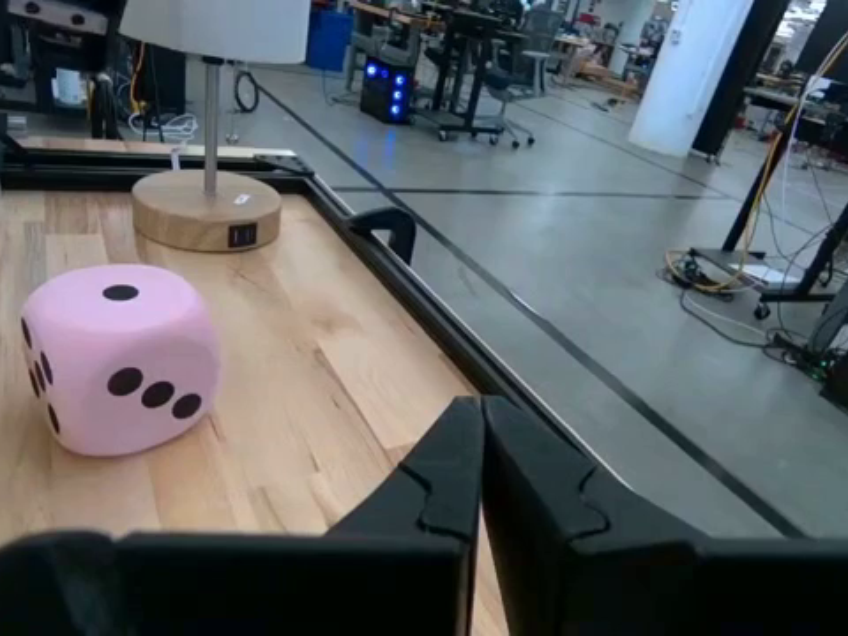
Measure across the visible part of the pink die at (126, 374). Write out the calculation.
True size ~ 10.1 cm
Endpoints: (100, 267), (145, 447)
Size in pixels = sqrt((145 - 100)**2 + (447 - 267)**2) = 186 px
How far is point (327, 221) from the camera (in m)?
0.648
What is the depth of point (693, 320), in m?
2.743
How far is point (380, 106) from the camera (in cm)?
486.8
